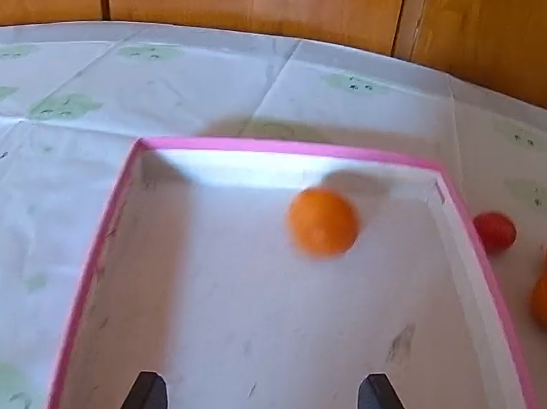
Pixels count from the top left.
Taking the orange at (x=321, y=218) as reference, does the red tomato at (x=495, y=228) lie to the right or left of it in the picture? right
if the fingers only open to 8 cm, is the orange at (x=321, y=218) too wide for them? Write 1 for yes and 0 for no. 0
